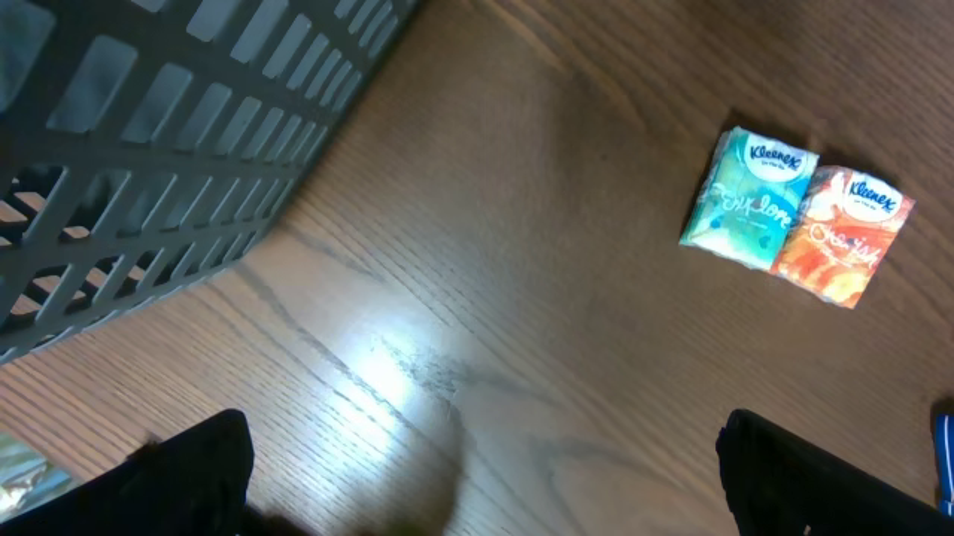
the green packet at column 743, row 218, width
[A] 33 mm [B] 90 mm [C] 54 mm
[C] 54 mm
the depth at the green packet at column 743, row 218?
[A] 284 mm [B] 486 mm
[A] 284 mm
